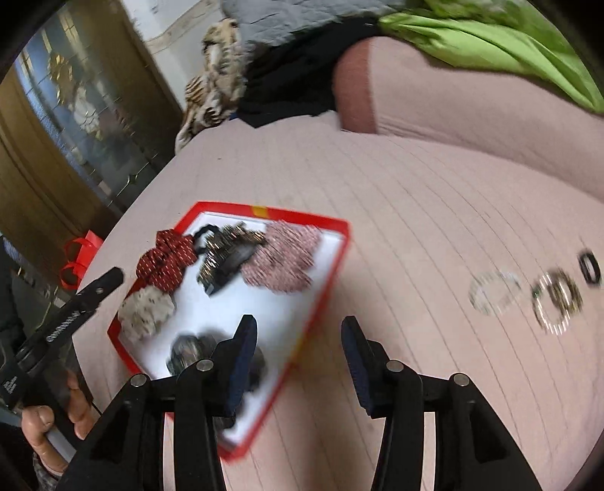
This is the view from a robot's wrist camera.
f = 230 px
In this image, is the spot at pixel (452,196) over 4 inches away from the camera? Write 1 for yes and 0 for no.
1

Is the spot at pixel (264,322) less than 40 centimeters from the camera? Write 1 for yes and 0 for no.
1

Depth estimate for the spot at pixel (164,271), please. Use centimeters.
27.0

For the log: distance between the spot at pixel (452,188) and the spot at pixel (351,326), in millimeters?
281

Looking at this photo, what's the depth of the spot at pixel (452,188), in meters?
0.261

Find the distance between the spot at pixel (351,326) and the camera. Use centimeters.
10.3

